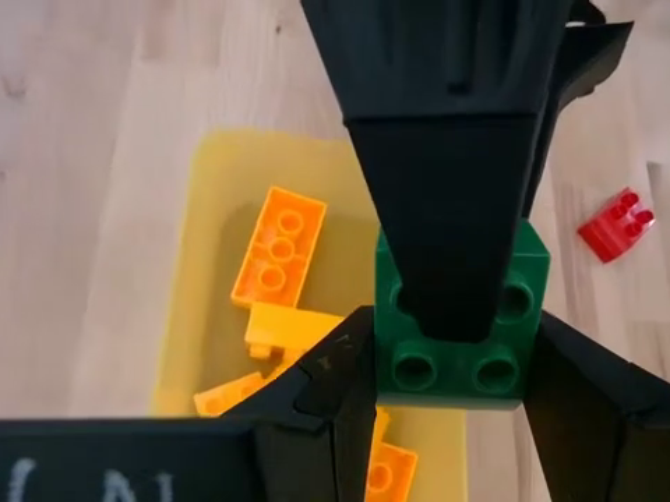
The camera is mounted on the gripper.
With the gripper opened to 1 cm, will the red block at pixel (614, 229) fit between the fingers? No
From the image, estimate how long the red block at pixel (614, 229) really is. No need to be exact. Along its longest axis, the red block at pixel (614, 229) measures 5 cm.
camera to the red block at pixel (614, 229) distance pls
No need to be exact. The z-distance from the camera to the red block at pixel (614, 229) is 31 cm.
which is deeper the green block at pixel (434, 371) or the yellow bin Of the green block at pixel (434, 371) and the yellow bin, the one with the larger depth is the yellow bin.
